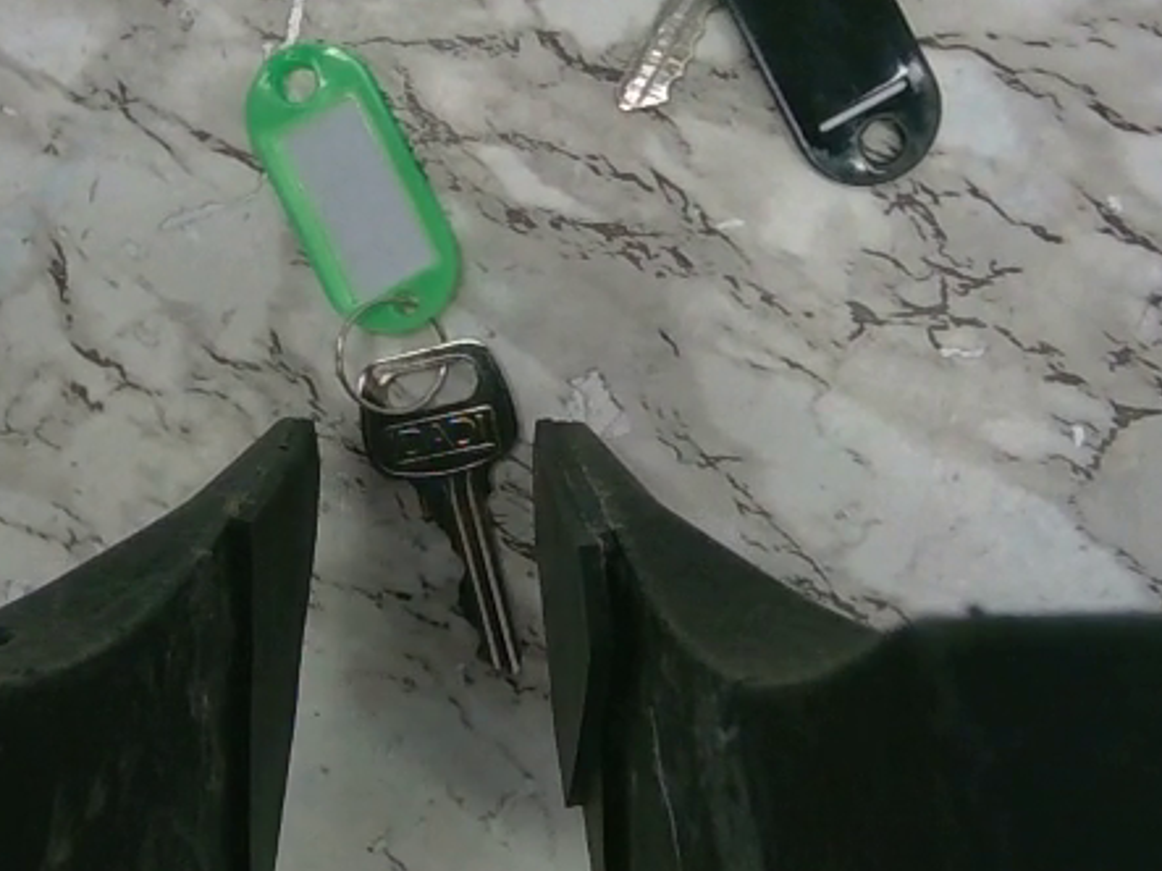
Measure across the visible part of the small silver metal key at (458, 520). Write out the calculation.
Real span ≈ 4.8 cm
Edge pixels: (424, 348), (483, 644)
Span in pixels = √((483 - 424)² + (644 - 348)²) = 302 px
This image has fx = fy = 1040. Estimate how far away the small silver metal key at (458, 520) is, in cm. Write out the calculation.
Distance from the camera = focal length × real span / span in pixels = 1040 × 4.8 / 302 = 16.5 cm
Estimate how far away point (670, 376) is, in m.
0.160
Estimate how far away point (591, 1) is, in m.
0.161
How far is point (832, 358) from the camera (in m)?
0.158
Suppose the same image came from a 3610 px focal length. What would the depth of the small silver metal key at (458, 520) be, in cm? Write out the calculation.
Distance from the camera = focal length × real span / span in pixels = 3610 × 4.8 / 302 = 57.4 cm
